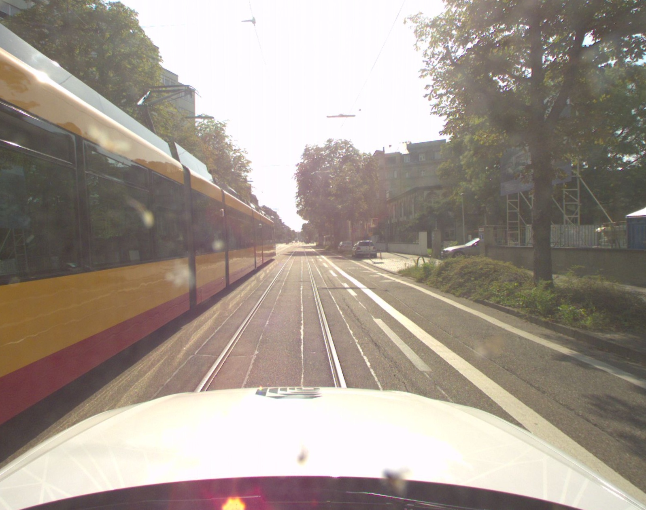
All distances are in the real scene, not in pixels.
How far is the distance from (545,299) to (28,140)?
355 inches

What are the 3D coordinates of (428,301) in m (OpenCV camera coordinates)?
(2.51, 1.12, 9.92)

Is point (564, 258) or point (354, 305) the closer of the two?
point (354, 305)

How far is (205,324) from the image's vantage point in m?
6.85

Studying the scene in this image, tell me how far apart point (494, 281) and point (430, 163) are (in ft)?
230

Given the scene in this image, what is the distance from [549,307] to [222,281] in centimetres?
718

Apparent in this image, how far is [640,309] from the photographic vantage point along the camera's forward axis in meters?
7.25

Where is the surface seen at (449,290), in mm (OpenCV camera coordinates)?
(3630, 1009, 12032)

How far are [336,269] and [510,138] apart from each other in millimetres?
11924

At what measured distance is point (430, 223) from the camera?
4476 centimetres

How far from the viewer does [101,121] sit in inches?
157

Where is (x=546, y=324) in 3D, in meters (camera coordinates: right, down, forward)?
(3.96, 1.23, 7.60)

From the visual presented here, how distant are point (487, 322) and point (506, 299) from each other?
2.09 m

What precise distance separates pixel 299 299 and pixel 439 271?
605cm

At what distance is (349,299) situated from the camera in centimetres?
1004

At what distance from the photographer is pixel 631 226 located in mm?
13599

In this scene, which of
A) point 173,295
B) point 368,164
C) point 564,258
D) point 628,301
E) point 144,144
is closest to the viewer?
point 144,144

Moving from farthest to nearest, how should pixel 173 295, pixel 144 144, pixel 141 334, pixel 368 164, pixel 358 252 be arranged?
1. pixel 368 164
2. pixel 358 252
3. pixel 173 295
4. pixel 144 144
5. pixel 141 334

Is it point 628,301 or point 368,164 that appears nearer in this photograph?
point 628,301

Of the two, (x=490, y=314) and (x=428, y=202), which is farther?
(x=428, y=202)

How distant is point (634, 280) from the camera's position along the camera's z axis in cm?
1207

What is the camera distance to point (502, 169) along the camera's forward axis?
1998 centimetres

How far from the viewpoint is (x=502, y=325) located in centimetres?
751
